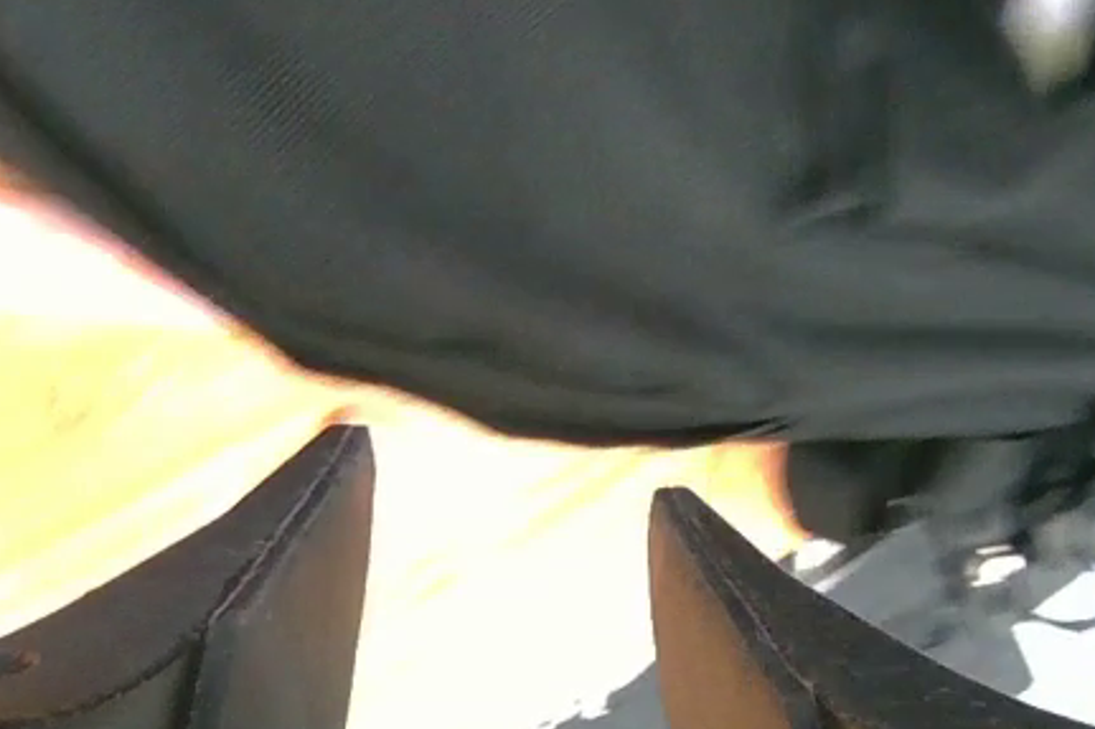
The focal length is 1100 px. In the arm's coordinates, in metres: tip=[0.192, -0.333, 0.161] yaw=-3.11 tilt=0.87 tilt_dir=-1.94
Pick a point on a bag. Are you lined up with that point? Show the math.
Bag: pixel (504, 80)
Where the gripper would land if lowered vertically: (269, 384)
Offset right in the image: about 0.016 m
Offset up in the image: about 0.064 m
Image right, in the arm's axes = (cos(yaw), sin(yaw)) = (cos(-3.11), sin(-3.11)) = (-1.000, -0.032)
Image up, in the arm's axes = (-sin(yaw), cos(yaw)) = (0.032, -1.000)
Move = offset right * image right + offset up * image up = 0.016 * (-1.000, -0.032) + 0.064 * (0.032, -1.000) = (-0.014, -0.065) m
Goal = tip + move = (0.192, -0.333) + (-0.014, -0.065) = (0.178, -0.398) m
Length of the move = sqrt((-0.014)^2 + (-0.065)^2) = 0.066 m
Lined up (within 0.02 m)? 0.066 >= 0.02, so no
